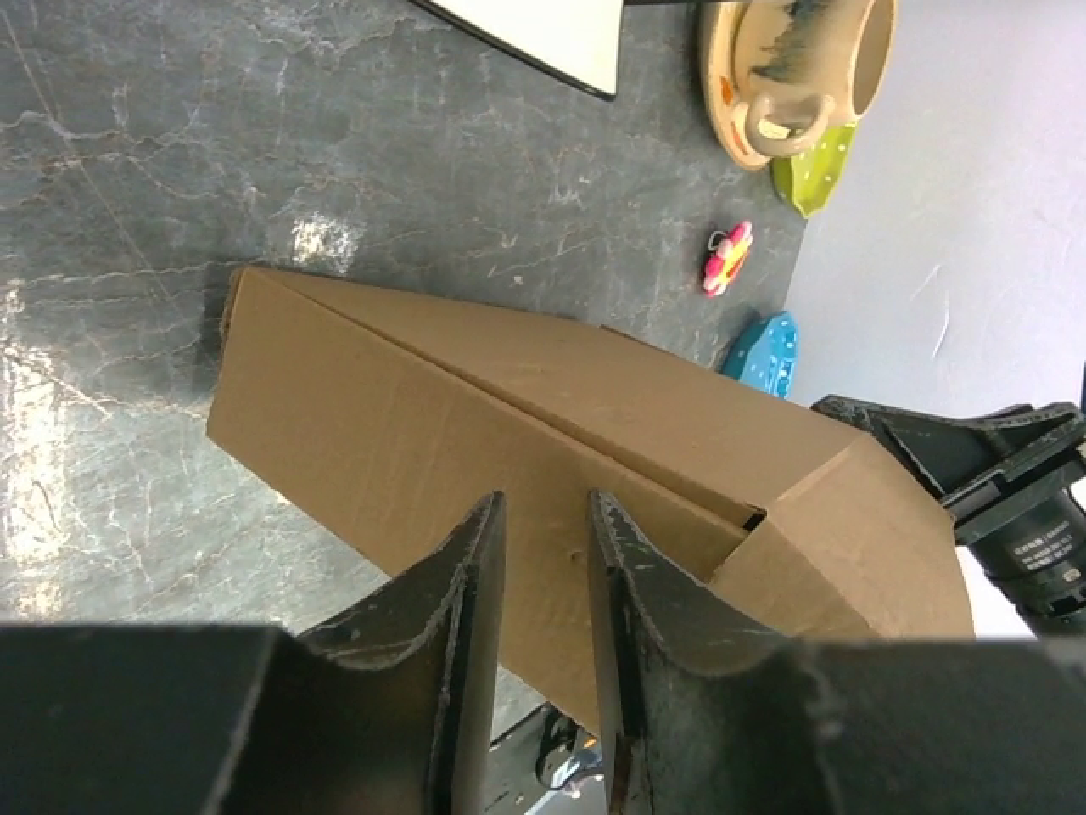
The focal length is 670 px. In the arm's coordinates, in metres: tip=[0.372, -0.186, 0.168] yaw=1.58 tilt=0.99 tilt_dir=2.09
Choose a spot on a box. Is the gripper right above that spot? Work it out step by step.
Box: at (382, 406)
Spot straight below the gripper: (193, 346)
Offset right in the image ≈ 0.010 m
Offset up in the image ≈ -0.002 m
Image right, in the arm's axes = (cos(yaw), sin(yaw)) = (cos(1.58), sin(1.58)) = (-0.009, 1.000)
Image up, in the arm's axes = (-sin(yaw), cos(yaw)) = (-1.000, -0.009)
Move = offset right · image right + offset up · image up = 0.010 · (-0.009, 1.000) + (-0.002) · (-1.000, -0.009) = (0.002, 0.010) m
New position = tip + move = (0.372, -0.186) + (0.002, 0.010) = (0.374, -0.176) m
Length of the move = √(0.002² + 0.010²) = 0.010 m
Lined up (within 0.02 m)? 0.010 < 0.02, so yes
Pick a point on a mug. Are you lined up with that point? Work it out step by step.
Mug: at (811, 58)
Spot straight below the gripper: (193, 346)
Offset right in the image ≈ 0.384 m
Offset up in the image ≈ 0.095 m
Image right, in the arm's axes = (cos(yaw), sin(yaw)) = (cos(1.58), sin(1.58)) = (-0.009, 1.000)
Image up, in the arm's axes = (-sin(yaw), cos(yaw)) = (-1.000, -0.009)
Move = offset right · image right + offset up · image up = 0.384 · (-0.009, 1.000) + 0.095 · (-1.000, -0.009) = (-0.098, 0.383) m
New position = tip + move = (0.372, -0.186) + (-0.098, 0.383) = (0.274, 0.197) m
Length of the move = √((-0.098)² + 0.383²) = 0.395 m
Lined up (within 0.02 m)? 0.395 ≥ 0.02, so no
